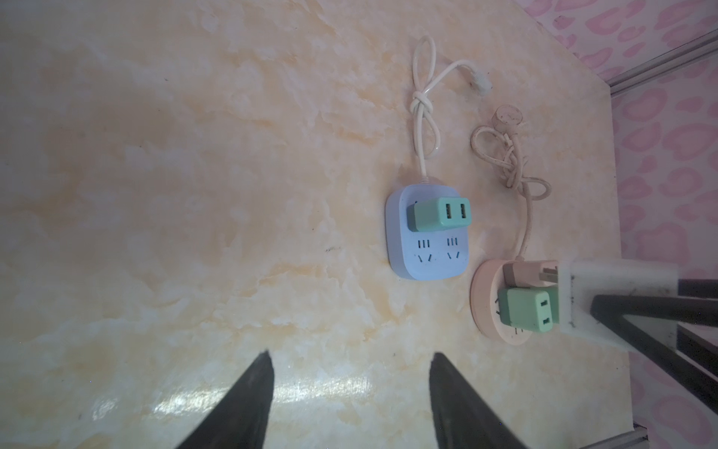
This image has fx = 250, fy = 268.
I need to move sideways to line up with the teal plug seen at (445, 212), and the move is 8.4 cm right.
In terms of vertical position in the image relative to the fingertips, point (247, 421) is further down.
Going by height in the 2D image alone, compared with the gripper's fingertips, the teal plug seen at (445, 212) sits higher.
